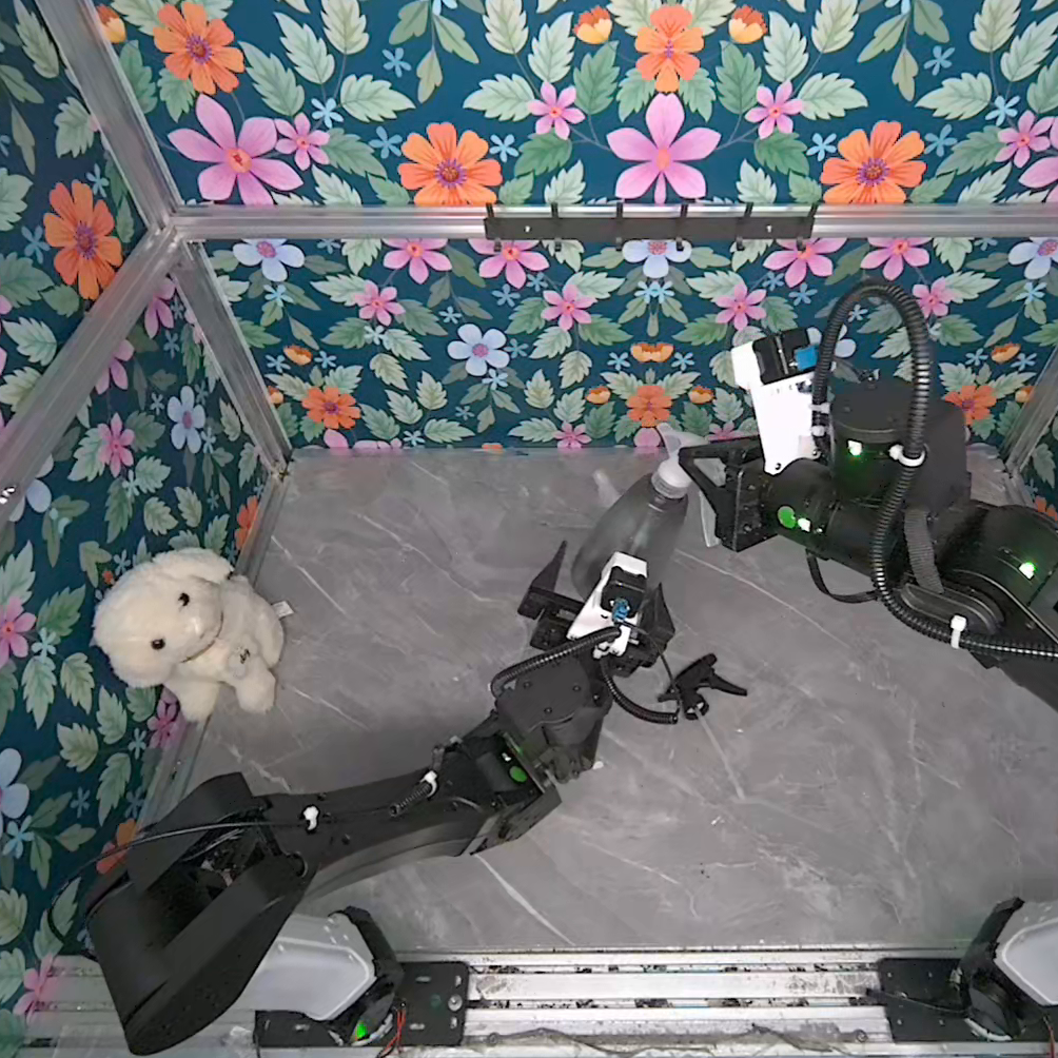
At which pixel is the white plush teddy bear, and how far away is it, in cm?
(182, 621), 83.5 cm
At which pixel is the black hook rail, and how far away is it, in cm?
(749, 228), 93.6 cm
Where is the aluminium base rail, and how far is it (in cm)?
(640, 1004), 76.4 cm
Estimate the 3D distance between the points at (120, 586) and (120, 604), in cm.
2.2
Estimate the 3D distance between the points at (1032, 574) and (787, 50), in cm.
65.9
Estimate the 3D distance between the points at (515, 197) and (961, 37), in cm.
51.4
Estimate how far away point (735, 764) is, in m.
0.910
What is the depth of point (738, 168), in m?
0.919
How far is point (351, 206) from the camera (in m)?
0.946
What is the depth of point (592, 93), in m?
0.847
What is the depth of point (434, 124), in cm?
87.2
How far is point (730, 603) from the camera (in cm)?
106.2
